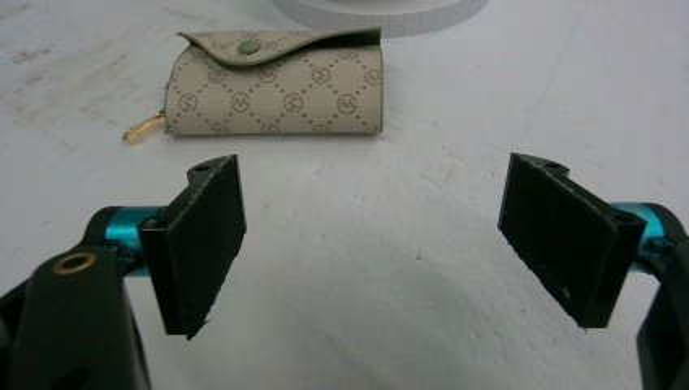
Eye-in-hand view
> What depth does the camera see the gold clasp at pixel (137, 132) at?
17.3cm.
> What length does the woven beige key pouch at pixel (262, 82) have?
9.8cm.
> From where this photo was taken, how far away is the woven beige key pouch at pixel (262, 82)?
15.9cm.
